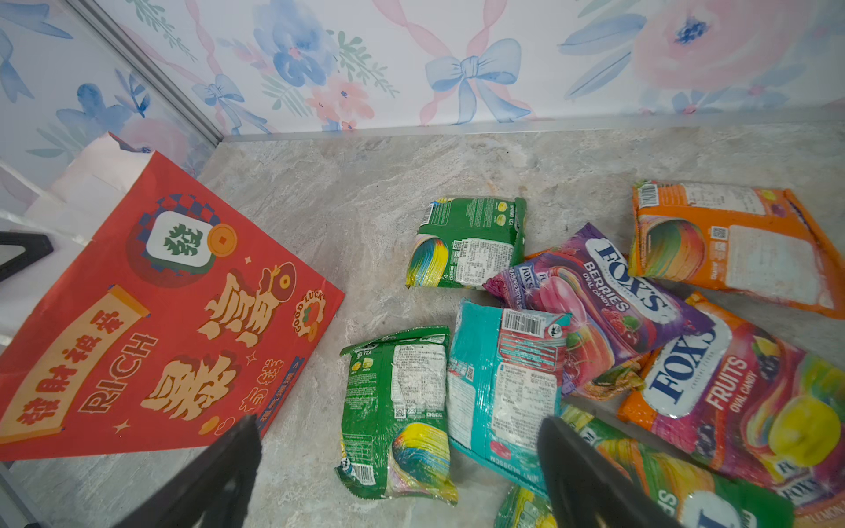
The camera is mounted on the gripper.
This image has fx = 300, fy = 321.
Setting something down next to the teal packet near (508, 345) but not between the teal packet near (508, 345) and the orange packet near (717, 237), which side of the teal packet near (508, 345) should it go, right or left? Left.
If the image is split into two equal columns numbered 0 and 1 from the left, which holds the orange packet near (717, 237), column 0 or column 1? Column 1.
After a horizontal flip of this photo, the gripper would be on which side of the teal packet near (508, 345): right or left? Right.
